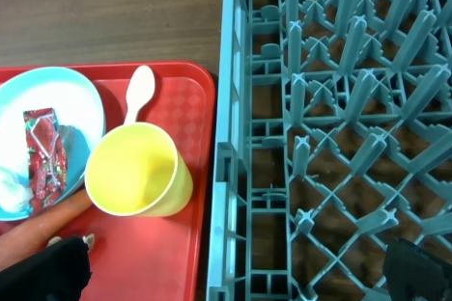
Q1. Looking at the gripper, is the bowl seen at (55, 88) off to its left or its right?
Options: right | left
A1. left

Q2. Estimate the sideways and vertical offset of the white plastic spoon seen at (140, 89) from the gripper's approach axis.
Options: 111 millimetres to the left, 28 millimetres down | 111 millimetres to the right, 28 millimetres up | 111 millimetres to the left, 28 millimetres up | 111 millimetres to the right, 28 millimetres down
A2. 111 millimetres to the left, 28 millimetres down

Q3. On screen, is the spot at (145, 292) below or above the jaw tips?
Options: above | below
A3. below

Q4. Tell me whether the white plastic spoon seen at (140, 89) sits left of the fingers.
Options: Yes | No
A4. Yes

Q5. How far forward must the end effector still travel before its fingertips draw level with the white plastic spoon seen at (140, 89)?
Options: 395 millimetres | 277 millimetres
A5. 277 millimetres

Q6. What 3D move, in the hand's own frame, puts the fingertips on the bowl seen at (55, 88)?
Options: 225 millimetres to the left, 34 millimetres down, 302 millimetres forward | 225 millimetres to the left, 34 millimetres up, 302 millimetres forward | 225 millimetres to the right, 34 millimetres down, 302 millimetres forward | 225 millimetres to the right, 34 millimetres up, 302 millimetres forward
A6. 225 millimetres to the left, 34 millimetres down, 302 millimetres forward

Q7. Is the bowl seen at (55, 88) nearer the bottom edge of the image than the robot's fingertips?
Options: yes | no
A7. no

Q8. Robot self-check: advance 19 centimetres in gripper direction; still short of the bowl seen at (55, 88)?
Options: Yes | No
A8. Yes

